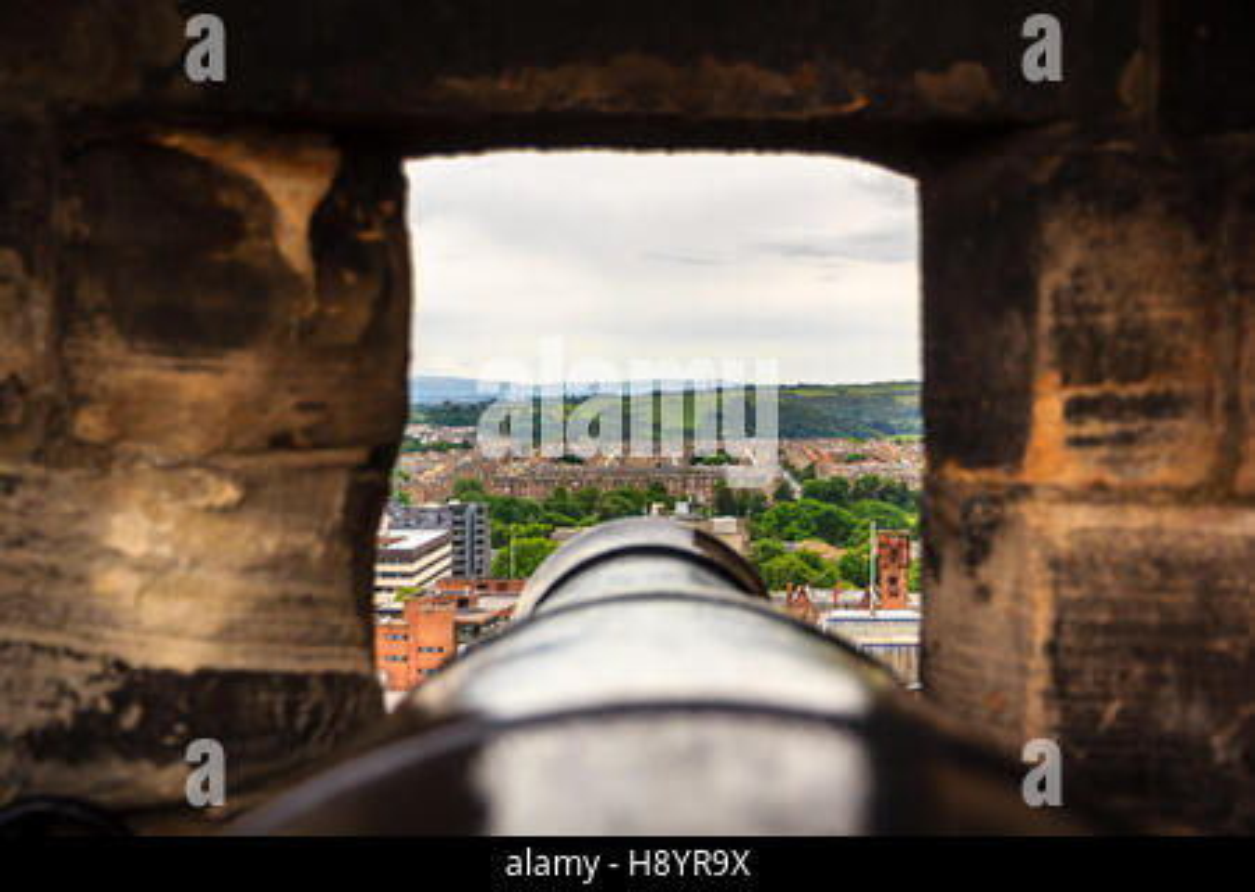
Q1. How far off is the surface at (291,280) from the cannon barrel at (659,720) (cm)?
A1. 30.7

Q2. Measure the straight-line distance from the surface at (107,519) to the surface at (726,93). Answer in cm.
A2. 40.5

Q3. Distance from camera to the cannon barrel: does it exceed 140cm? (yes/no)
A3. no

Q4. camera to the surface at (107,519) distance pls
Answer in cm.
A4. 91.3

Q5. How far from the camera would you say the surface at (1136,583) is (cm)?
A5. 91.3

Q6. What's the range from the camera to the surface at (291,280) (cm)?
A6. 91.1

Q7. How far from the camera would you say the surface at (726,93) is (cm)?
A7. 90.7

